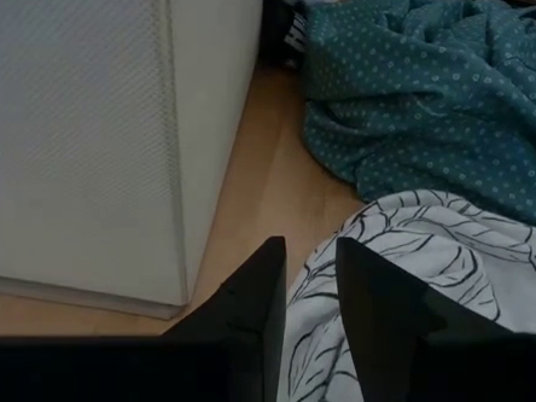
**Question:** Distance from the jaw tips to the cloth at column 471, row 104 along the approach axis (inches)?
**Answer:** 4.7

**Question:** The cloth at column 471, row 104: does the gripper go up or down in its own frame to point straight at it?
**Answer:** up

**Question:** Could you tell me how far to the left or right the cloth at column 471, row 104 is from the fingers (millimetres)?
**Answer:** 96 right

